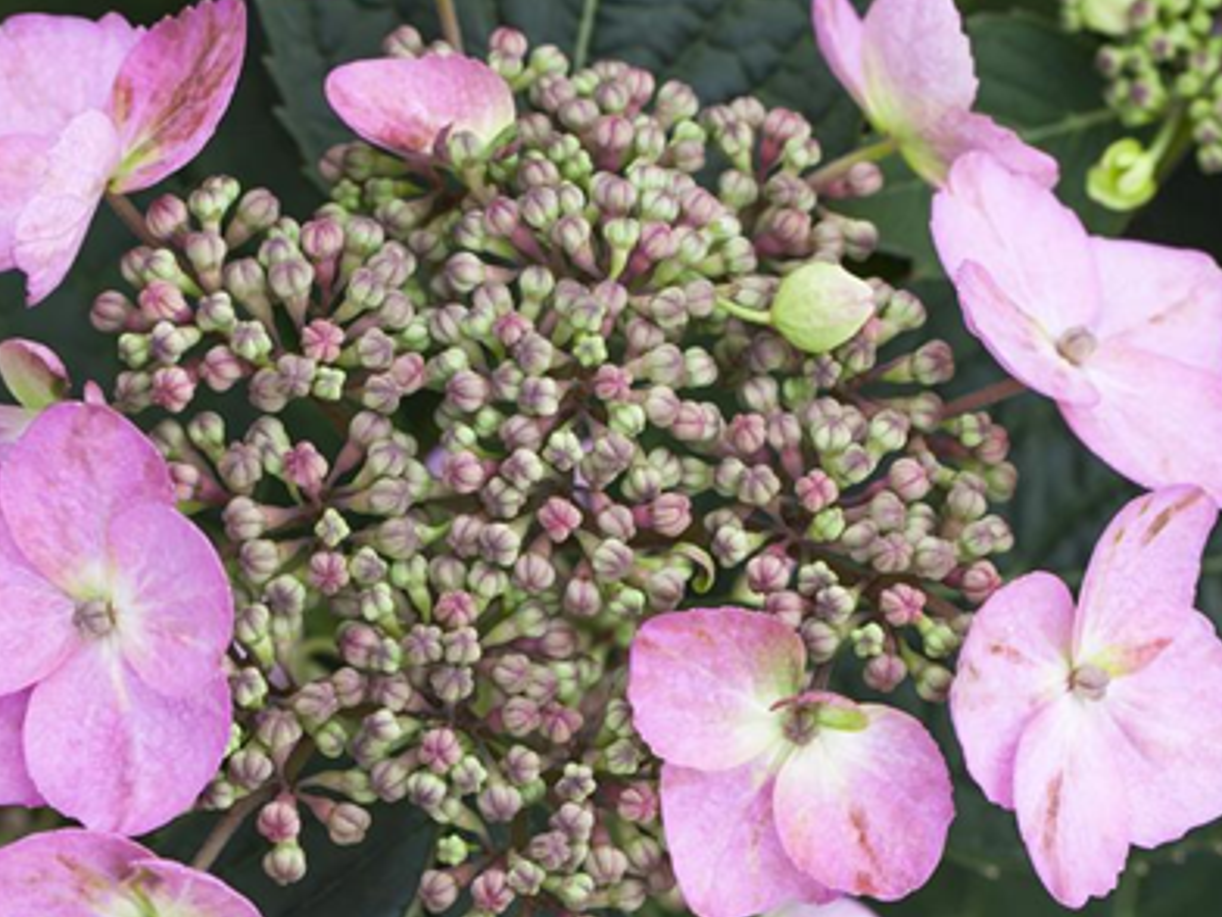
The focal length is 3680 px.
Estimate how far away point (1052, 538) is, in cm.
41.8
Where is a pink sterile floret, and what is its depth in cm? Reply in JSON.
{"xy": [67, 625], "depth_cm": 33.7}
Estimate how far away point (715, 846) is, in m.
0.336
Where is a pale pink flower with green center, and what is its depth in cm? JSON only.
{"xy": [1114, 703], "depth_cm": 34.6}
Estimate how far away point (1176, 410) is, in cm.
35.9
